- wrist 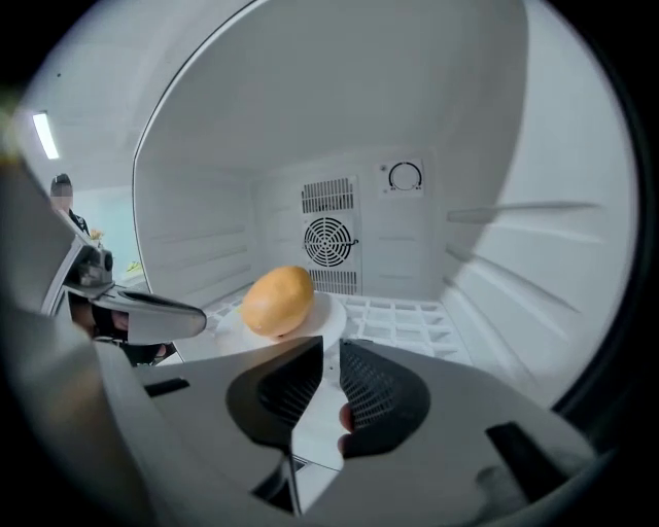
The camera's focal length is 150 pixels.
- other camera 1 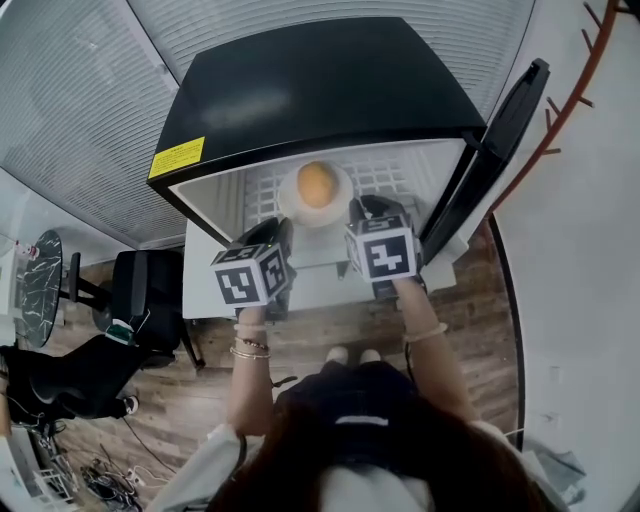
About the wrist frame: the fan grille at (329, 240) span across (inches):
3.1
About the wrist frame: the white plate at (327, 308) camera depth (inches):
7.7
